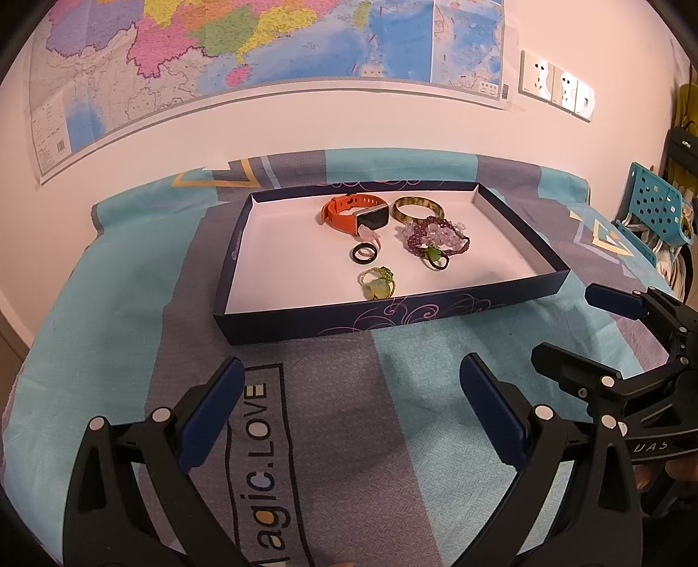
### Does the spot at (x=347, y=233) appear closer to the camera than the spot at (x=400, y=368) in this picture? Answer yes or no.
no

### Measure how far the spot at (x=487, y=179) and the spot at (x=347, y=233) are from each other.
~31.0cm

### the depth at the spot at (x=487, y=179)?
~40.5cm

### Ranking the spot at (x=297, y=334) and the spot at (x=428, y=224) by distance from the camera, which comes out farther?
the spot at (x=428, y=224)

### Estimate the distance between the camera and the spot at (x=434, y=477).
~11.1cm

